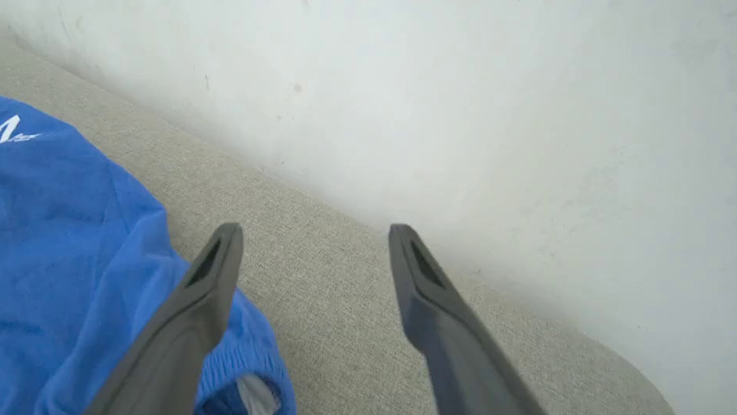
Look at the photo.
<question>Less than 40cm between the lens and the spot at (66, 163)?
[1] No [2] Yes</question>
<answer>2</answer>
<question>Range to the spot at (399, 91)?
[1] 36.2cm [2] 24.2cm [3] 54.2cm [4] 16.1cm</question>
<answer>1</answer>
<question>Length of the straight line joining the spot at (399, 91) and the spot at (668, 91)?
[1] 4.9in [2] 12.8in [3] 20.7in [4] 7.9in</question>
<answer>4</answer>
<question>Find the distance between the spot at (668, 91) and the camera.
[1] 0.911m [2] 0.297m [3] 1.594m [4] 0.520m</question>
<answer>2</answer>
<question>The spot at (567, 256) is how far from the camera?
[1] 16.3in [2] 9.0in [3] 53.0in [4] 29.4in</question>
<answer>1</answer>
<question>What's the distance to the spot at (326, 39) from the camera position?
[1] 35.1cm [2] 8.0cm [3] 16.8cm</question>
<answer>1</answer>
